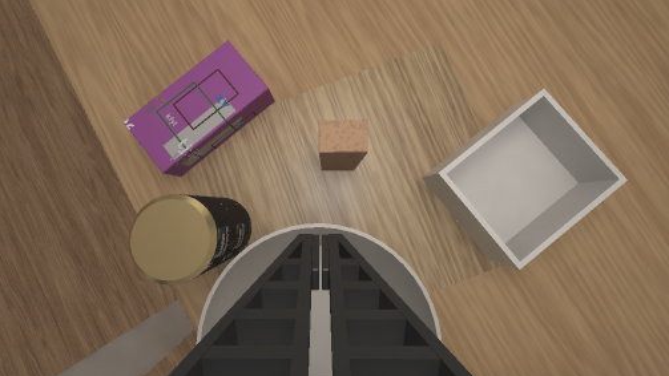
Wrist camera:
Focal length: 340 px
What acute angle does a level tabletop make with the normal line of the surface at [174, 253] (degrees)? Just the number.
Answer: 90
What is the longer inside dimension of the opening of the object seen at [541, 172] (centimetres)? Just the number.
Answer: 11.9
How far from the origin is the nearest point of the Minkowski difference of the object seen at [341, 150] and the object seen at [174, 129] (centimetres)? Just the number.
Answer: 7.6
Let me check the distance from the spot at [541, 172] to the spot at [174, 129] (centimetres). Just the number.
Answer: 38.3
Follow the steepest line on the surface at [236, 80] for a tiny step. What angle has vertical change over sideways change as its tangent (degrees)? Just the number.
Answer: 0
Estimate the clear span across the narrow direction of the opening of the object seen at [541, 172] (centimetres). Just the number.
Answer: 10.0
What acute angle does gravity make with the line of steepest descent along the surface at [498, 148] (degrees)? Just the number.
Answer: 90
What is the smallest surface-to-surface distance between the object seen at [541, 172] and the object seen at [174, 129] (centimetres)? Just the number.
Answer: 18.3
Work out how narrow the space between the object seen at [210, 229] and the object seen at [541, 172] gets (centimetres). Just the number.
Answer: 19.0
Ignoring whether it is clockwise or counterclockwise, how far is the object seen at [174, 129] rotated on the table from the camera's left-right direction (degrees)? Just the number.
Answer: 40
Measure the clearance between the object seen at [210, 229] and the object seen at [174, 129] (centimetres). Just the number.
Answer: 4.0
